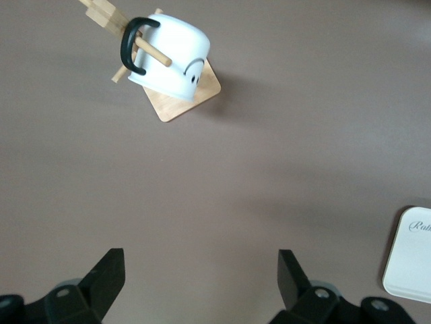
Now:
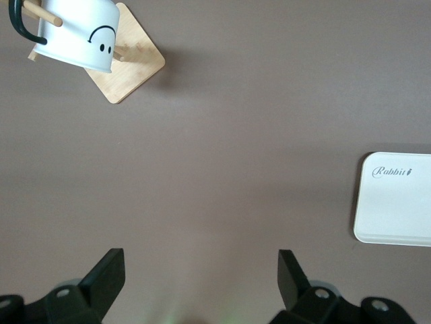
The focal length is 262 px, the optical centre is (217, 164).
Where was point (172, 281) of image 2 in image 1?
[191, 303]
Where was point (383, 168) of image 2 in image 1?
[421, 223]
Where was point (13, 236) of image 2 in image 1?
[41, 234]
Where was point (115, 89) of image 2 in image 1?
[168, 108]
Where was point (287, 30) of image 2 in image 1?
[344, 76]
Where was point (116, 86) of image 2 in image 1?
[169, 105]
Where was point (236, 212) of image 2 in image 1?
[266, 245]
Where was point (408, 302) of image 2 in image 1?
out of view
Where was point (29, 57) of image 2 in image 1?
[113, 79]
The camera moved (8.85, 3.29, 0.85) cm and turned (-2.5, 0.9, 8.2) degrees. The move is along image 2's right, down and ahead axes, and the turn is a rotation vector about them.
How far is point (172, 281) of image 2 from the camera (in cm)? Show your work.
Match in image 1: (191, 303)
Lens distortion: small
Without the rotation = (191, 303) rotated by (2.5, -0.9, -8.2) degrees = (206, 291)
Parallax in x = 206 - 172 = 34 px
Pixels from centre = 206 - 217 = -11 px
Depth = (focal length · move right - pixels from centre · move ahead) / parallax = (262 · 8.85 - (-11) · 0.85) / 34 = (2318.7 - (-9.35)) / 34 = 2328.05 / 34 = 68.5 cm
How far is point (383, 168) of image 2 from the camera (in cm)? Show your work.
Match in image 1: (421, 223)
Lens distortion: small
Without the rotation = (421, 223) rotated by (2.5, -0.9, -8.2) degrees = (419, 182)
Parallax in x = 419 - 383 = 36 px
Pixels from centre = 419 - 217 = 202 px
Depth = (focal length · move right - pixels from centre · move ahead) / parallax = (262 · 8.85 - 202 · 0.85) / 36 = (2318.7 - 171.7) / 36 = 2147 / 36 = 59.6 cm
